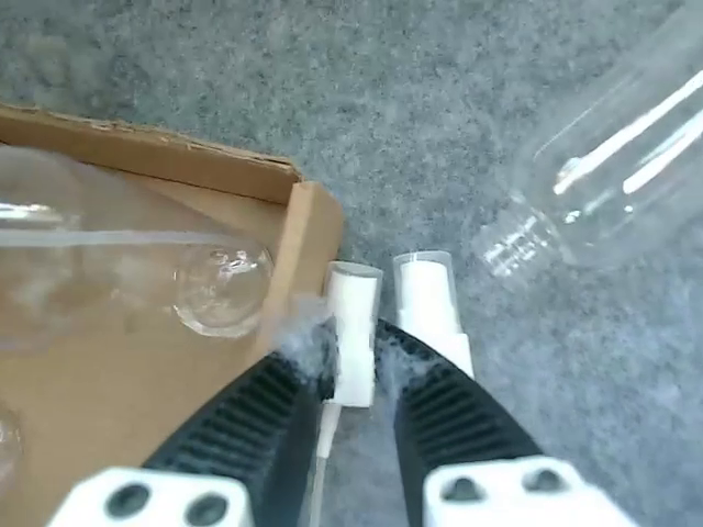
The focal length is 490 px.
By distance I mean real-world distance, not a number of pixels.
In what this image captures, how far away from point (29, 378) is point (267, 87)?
14.3 cm

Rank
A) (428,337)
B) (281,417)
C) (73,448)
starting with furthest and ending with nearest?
(73,448)
(428,337)
(281,417)

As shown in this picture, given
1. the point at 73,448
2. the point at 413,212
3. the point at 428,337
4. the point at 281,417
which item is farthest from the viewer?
the point at 73,448

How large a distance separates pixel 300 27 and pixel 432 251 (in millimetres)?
95

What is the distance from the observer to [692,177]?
0.471 feet

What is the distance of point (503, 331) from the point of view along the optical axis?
152 mm

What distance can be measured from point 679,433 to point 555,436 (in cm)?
3.3

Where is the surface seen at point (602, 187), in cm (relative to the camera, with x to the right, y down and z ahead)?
(7.5, -2.3, 14.9)

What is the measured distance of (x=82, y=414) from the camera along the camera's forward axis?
0.18m

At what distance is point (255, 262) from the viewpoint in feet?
0.57

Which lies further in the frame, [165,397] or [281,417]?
[165,397]

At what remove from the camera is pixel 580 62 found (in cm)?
15.4

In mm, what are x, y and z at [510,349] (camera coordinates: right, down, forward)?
(48, 26, 151)

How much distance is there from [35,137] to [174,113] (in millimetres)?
47

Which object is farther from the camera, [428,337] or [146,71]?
[146,71]

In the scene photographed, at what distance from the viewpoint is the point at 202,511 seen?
7.3 centimetres

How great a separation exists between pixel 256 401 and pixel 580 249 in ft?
0.35

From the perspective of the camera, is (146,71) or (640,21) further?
(146,71)

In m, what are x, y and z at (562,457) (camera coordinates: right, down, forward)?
(0.061, 0.056, 0.144)

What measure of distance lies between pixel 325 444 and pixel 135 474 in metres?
0.08

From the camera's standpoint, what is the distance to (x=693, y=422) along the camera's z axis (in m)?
0.14

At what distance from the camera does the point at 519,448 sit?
0.08 metres

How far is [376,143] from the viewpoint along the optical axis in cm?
16.8
